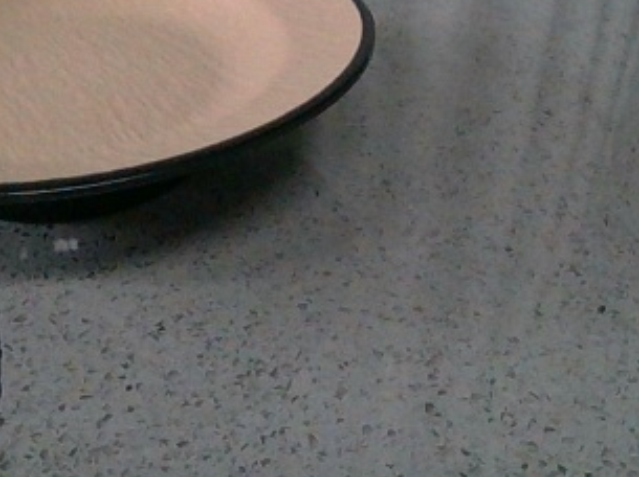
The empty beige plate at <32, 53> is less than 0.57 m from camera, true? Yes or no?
yes
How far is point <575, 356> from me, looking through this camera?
approx. 0.232 m
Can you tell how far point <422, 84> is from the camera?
approx. 0.363 m
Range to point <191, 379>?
approx. 0.214 m
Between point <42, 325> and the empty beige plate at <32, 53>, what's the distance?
approx. 0.138 m
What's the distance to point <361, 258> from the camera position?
approx. 0.259 m
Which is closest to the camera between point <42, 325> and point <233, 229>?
point <42, 325>
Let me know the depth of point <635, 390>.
approx. 0.223 m
